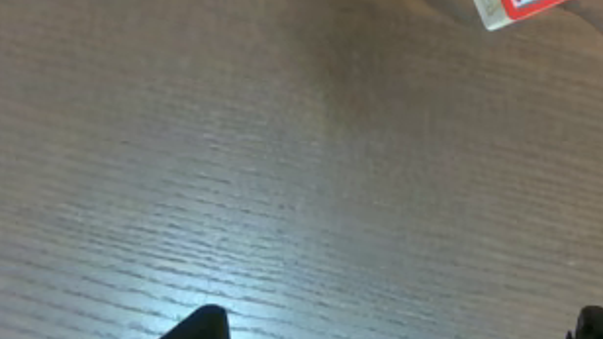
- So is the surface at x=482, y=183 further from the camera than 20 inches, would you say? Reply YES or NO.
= NO.
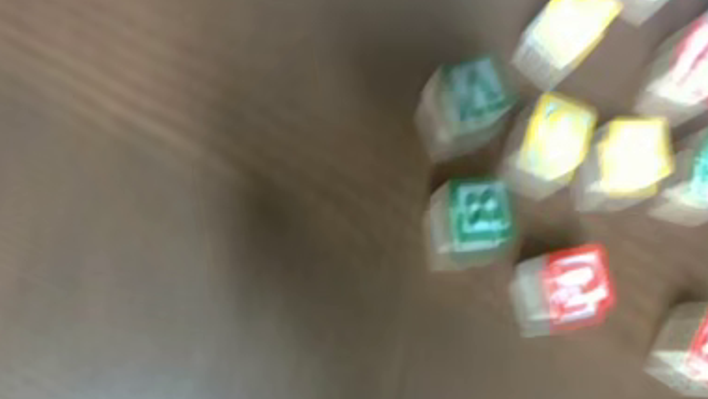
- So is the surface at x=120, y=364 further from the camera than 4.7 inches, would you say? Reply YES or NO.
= YES.
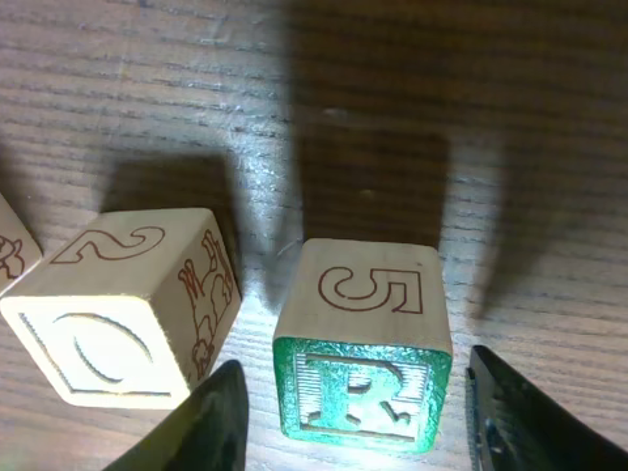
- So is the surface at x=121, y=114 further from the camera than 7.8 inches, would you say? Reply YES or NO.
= NO.
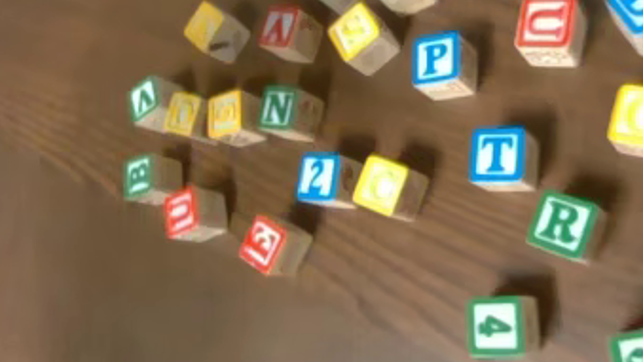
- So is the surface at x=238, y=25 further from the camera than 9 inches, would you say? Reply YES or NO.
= YES.
